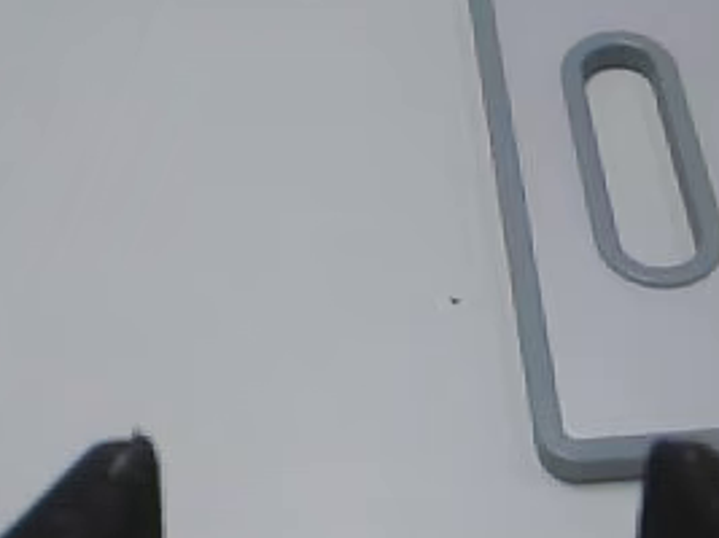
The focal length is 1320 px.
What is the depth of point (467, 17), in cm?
49.7
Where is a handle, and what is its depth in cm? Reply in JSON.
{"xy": [615, 52], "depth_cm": 47.2}
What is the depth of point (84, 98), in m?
0.49
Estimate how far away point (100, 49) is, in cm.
50.7
